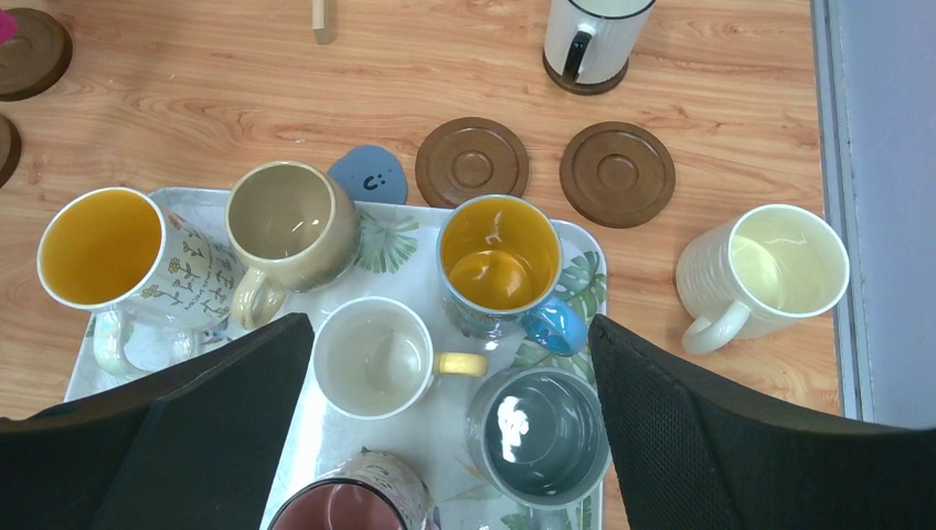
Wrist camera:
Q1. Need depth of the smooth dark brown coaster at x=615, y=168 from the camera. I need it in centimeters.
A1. 46.3 cm

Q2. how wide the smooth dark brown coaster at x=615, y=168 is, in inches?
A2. 4.3 in

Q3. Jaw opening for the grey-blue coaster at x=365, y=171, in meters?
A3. 0.075 m

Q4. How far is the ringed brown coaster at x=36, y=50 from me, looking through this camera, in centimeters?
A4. 50.1 cm

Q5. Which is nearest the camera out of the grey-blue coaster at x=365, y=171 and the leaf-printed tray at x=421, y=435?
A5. the leaf-printed tray

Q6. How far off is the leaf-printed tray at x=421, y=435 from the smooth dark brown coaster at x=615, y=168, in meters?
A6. 0.307 m

